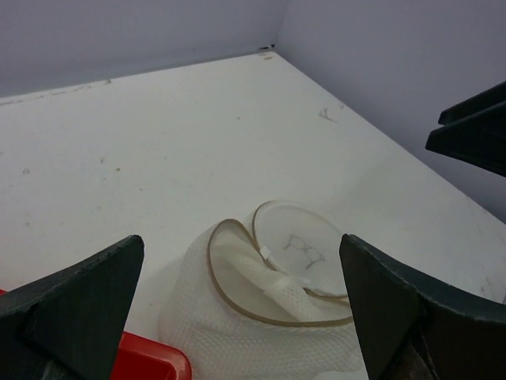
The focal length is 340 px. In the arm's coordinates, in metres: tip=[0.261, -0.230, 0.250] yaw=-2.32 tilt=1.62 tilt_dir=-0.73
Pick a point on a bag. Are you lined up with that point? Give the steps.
Bag: at (248, 323)
Where the gripper would land if it went straight down: (201, 358)
Error right in the image ≈ 0.023 m
Error up in the image ≈ 0.004 m
Image right, in the arm's axes = (cos(yaw), sin(yaw)) = (cos(-2.32), sin(-2.32)) = (-0.681, -0.732)
Image up, in the arm's axes = (-sin(yaw), cos(yaw)) = (0.732, -0.681)
Move = error right × image right + error up × image up = 0.023 × (-0.681, -0.732) + 0.004 × (0.732, -0.681) = (-0.013, -0.020) m
Goal = tip + move = (0.261, -0.230) + (-0.013, -0.020) = (0.248, -0.250) m
Length of the move = √((-0.013)² + (-0.020)²) = 0.024 m
Lined up (within 0.02 m)? 0.024 ≥ 0.02, so no
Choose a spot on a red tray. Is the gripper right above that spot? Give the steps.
Red tray: at (147, 364)
Where the gripper would land if it went straight down: (201, 358)
Error right in the image ≈ -0.040 m
Error up in the image ≈ -0.004 m
Image right, in the arm's axes = (cos(yaw), sin(yaw)) = (cos(-2.32), sin(-2.32)) = (-0.681, -0.732)
Image up, in the arm's axes = (-sin(yaw), cos(yaw)) = (0.732, -0.681)
Move = error right × image right + error up × image up = -0.040 × (-0.681, -0.732) + (-0.004) × (0.732, -0.681) = (0.024, 0.032) m
Goal = tip + move = (0.261, -0.230) + (0.024, 0.032) = (0.285, -0.198) m
Length of the move = √(0.024² + 0.032²) = 0.040 m
Lined up (within 0.02 m)? 0.040 ≥ 0.02, so no
